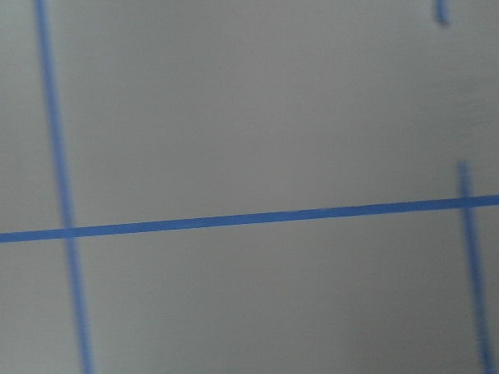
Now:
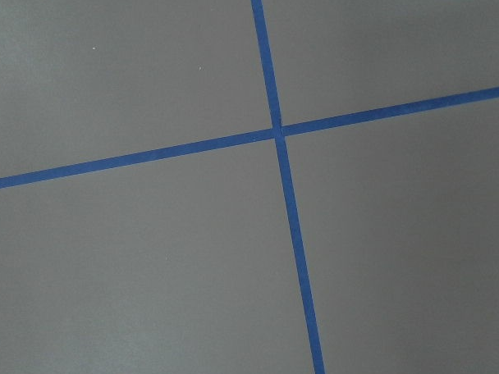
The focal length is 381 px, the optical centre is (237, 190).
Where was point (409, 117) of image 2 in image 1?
[207, 229]
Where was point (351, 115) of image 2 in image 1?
[156, 222]
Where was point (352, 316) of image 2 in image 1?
out of view
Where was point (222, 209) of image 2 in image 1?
[39, 295]
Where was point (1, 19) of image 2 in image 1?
out of view
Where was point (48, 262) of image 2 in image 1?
out of view
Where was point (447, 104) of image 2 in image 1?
[241, 221]
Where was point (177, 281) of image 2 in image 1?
out of view
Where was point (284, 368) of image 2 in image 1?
out of view
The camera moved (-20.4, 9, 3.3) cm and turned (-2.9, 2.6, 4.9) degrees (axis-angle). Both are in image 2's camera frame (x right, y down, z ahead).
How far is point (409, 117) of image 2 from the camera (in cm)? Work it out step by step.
In image 1: (207, 229)
Lens distortion: small
Corrected for the turn = (207, 229) rotated by (2.9, -2.6, -4.9) degrees = (192, 213)
Parallax in x = 192 − 409 = -217 px
Pixels from centre = 192 − 237 = -45 px
Depth = (focal length × move right − pixels from centre × move ahead) / parallax = (381 × (-20.4) − (-45) × 3.3) / (-217) = (-7772.4 − (-148.5)) / (-217) = -7623.9 / (-217) = 35.1 cm
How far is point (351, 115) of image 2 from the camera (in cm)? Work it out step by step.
In image 1: (156, 222)
Lens distortion: small
Corrected for the turn = (156, 222) rotated by (2.9, -2.6, -4.9) degrees = (140, 210)
Parallax in x = 140 − 351 = -211 px
Pixels from centre = 140 − 237 = -97 px
Depth = (focal length × move right − pixels from centre × move ahead) / parallax = (381 × (-20.4) − (-97) × 3.3) / (-211) = (-7772.4 − (-320.1)) / (-211) = -7452.3 / (-211) = 35.3 cm
